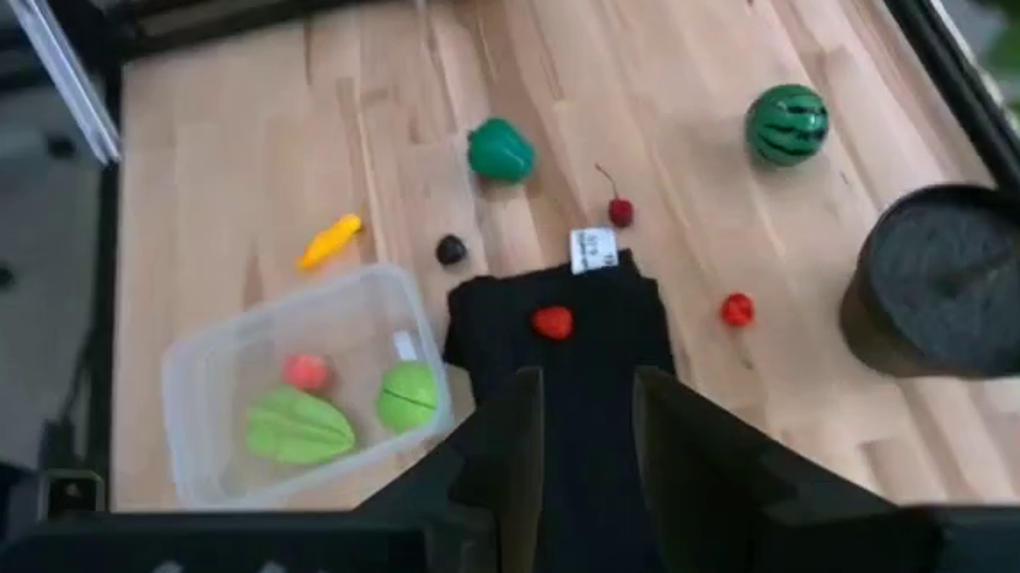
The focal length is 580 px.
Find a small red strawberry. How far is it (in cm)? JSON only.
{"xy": [552, 320], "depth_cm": 42.3}
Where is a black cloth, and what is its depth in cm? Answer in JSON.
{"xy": [598, 566], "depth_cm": 37.3}
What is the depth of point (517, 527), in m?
0.071
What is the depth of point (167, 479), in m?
0.426
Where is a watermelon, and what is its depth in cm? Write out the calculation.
Location: (788, 119)
Edges: (747, 125), (829, 125)
Apparent size = 829 - 747 = 82 px
Physical size: about 5.9 cm
Distance from the camera = focal length * physical size / apparent size = 580 * 5.9 / 82 = 41.7 cm
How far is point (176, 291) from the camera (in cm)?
48.2
